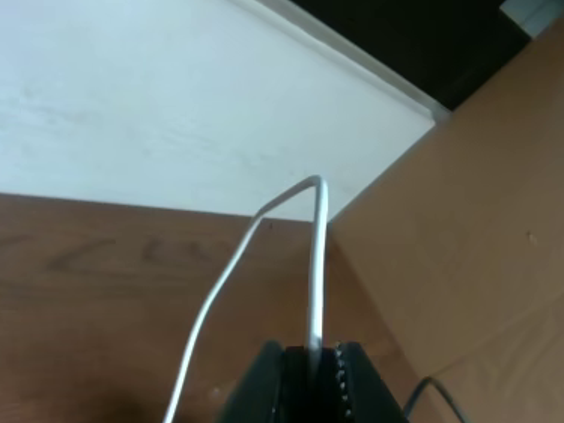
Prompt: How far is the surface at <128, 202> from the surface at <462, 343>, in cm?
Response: Straight line: 68.5 cm.

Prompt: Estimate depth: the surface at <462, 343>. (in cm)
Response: Its depth is about 96.1 cm.

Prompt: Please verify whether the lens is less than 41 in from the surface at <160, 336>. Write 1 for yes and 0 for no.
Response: 1

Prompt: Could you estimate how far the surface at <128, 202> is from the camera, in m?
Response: The surface at <128, 202> sits about 0.763 m away.

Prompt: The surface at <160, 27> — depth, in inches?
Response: About 21.4 in.

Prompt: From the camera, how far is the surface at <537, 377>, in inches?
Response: About 34.3 in.

